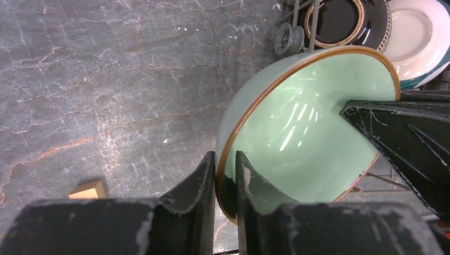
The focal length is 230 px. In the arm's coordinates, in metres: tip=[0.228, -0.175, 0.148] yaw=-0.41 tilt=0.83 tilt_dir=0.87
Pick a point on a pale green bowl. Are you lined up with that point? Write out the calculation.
Pale green bowl: pixel (306, 151)
Going straight down, the gripper lands at: (192, 132)
Gap right in the image ≈ 0.065 m
Gap up in the image ≈ -0.001 m
Image right, in the arm's axes = (cos(yaw), sin(yaw)) = (cos(-0.41), sin(-0.41)) = (0.917, -0.399)
Image up, in the arm's axes = (-sin(yaw), cos(yaw)) = (0.399, 0.917)
Move = gap right * image right + gap up * image up = 0.065 * (0.917, -0.399) + (-0.001) * (0.399, 0.917) = (0.059, -0.027) m
Target = tip + move = (0.228, -0.175) + (0.059, -0.027) = (0.287, -0.202) m
Distance to move = sqrt(0.059^2 + (-0.027)^2) = 0.065 m
Lined up (within 0.02 m)? 0.065 >= 0.02, so no
